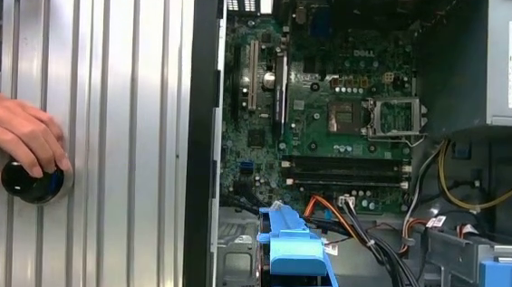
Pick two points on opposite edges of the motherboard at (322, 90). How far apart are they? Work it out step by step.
True size: about 20.2 cm
Edge pixels: (314, 192), (328, 34)
Size in the image = sqrt((328 - 314)^2 + (192 - 34)^2) = 159 px
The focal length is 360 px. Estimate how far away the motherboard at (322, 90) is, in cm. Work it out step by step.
Distance from the camera = focal length * true size / size in the image = 360 * 20.2 / 159 = 45.7 cm
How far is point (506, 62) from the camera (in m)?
0.32
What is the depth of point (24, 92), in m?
0.47
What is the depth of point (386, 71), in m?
0.46
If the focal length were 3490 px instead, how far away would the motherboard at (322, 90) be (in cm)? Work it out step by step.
Distance from the camera = focal length * true size / size in the image = 3490 * 20.2 / 159 = 443.4 cm
